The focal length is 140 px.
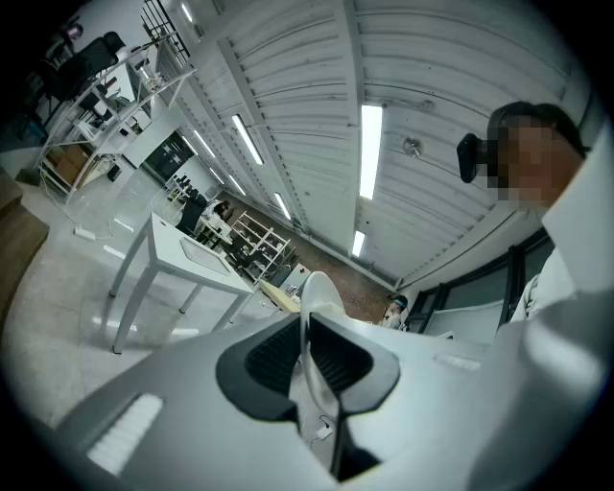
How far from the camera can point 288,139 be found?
2.078 metres

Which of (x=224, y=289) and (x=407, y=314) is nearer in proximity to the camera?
(x=224, y=289)

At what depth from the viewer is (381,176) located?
1.639 m

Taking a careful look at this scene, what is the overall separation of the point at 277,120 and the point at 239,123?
0.656 metres

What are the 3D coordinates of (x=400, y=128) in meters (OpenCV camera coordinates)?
(0.895, -1.099, 1.004)

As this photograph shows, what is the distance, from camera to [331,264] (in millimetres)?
4295

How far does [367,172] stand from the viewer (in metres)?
1.345

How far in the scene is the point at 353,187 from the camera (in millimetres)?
1883

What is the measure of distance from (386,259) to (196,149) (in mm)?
6882

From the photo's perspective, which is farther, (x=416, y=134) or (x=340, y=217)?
(x=340, y=217)

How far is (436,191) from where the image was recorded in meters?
1.241

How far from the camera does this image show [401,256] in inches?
105.64

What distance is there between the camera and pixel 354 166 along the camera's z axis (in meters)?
1.560

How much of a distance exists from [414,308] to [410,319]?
318 millimetres

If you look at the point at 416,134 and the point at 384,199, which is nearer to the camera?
the point at 416,134

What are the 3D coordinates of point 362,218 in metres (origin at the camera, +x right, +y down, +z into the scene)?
(1.064, -0.487, 2.616)

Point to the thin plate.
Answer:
(317, 292)

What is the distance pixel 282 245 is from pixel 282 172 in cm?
225.3
